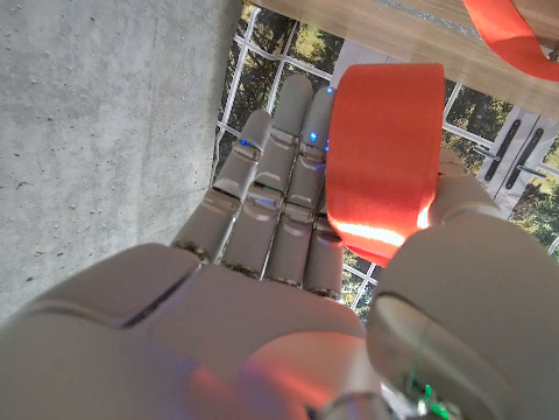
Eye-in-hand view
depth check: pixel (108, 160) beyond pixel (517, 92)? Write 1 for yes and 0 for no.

1

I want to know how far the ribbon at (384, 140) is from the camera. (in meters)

About 0.089 m from the camera.

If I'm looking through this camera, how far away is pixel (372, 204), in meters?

0.094 m from the camera.

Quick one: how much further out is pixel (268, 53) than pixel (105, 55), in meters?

It's 0.140 m deeper.

